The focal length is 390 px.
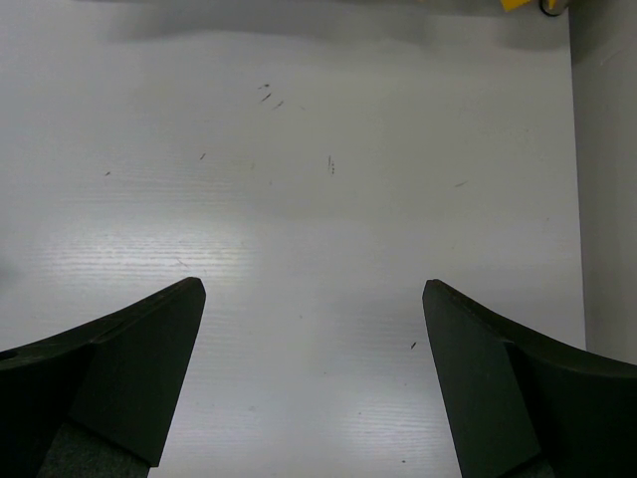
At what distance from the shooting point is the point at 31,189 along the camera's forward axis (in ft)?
1.16

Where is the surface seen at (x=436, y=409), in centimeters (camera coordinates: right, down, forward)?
(9.6, 15.3, 34.3)

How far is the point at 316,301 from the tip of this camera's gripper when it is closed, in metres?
0.20

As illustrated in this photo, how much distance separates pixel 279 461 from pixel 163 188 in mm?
262

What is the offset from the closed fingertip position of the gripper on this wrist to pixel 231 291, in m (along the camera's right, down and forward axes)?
(-0.080, 0.030, 0.199)

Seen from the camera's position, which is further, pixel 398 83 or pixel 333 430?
pixel 398 83

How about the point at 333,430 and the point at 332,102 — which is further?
the point at 332,102

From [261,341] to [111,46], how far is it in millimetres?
310

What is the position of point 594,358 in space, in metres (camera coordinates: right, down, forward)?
(0.053, 0.024, 0.076)

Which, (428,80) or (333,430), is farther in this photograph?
(428,80)

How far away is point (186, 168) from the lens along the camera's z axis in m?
0.36

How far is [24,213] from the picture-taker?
0.35 meters

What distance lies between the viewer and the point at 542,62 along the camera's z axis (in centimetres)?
37.4

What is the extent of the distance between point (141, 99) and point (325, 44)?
181mm

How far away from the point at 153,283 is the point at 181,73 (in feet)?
0.65

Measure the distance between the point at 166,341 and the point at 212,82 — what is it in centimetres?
31.0

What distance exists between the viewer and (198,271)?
34.9 cm

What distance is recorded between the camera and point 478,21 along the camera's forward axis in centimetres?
37.6

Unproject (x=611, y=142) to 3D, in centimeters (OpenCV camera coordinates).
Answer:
(26.7, -8.7, 36.2)

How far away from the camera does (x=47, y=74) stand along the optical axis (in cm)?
36.2

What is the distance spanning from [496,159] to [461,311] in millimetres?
298

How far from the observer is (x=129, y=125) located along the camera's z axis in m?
0.36

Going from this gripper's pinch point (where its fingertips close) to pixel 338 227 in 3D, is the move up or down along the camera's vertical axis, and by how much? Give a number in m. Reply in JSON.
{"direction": "up", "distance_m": 0.027}

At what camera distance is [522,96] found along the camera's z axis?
1.216 feet

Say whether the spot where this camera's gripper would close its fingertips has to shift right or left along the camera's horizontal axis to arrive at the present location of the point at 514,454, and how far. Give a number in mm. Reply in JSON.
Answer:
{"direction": "right", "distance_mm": 44}
